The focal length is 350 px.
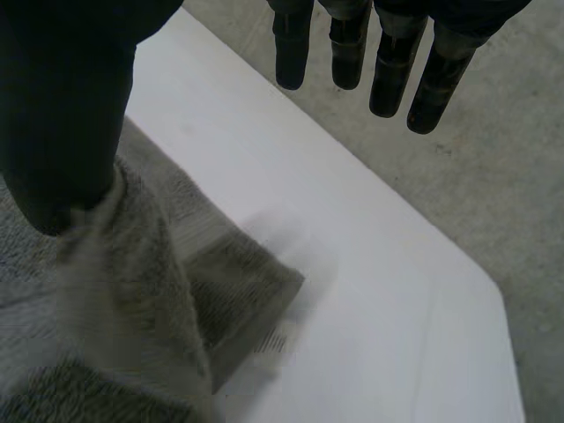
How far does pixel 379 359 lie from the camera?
28.8 cm

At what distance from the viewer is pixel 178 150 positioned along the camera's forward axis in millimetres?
334

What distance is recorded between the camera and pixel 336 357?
10.34 inches

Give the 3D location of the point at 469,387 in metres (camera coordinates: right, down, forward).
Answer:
(0.187, 0.175, 0.337)

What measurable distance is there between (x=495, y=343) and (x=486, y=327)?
22mm

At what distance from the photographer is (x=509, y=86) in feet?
1.684

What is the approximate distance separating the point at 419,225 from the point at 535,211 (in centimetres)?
17.7

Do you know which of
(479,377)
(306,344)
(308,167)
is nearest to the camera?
(306,344)

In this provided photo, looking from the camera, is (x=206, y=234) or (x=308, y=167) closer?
(x=206, y=234)

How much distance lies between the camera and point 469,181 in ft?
1.888

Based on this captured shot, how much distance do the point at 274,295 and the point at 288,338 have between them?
34mm

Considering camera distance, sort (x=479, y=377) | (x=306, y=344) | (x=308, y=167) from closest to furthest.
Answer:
1. (x=306, y=344)
2. (x=479, y=377)
3. (x=308, y=167)

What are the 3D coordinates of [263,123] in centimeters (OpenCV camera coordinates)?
(-2.3, -12.4, 50.7)

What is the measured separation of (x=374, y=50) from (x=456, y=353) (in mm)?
474

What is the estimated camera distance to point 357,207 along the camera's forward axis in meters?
0.487

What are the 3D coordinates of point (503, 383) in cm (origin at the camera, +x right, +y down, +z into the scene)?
(24.9, 19.4, 38.0)

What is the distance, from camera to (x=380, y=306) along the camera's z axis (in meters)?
0.344

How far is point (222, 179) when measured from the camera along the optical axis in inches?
13.56

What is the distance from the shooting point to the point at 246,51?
688mm

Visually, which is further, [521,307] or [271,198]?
[521,307]

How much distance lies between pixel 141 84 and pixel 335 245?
282mm

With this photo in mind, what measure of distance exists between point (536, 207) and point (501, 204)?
46 mm

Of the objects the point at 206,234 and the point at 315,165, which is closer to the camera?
the point at 206,234
